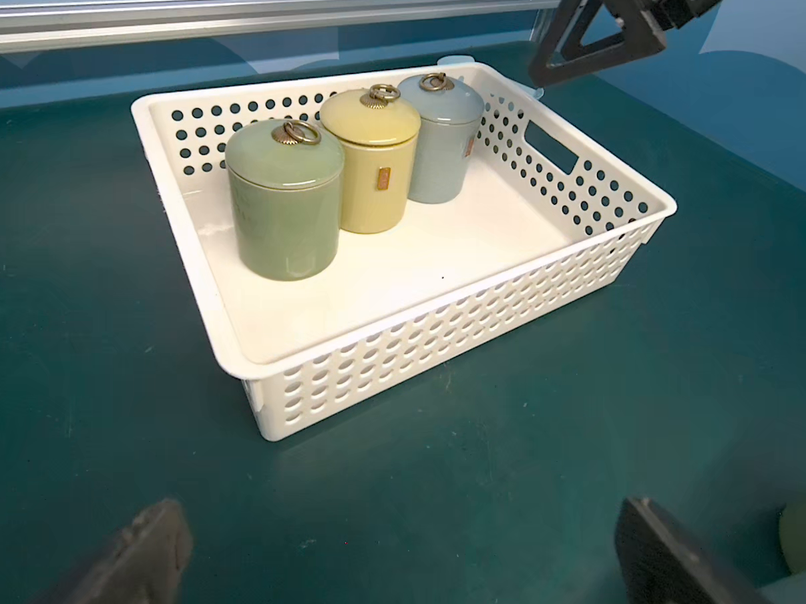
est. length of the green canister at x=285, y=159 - 10.3 centimeters
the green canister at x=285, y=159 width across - 7.1 centimeters
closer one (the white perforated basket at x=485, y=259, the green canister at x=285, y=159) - the green canister
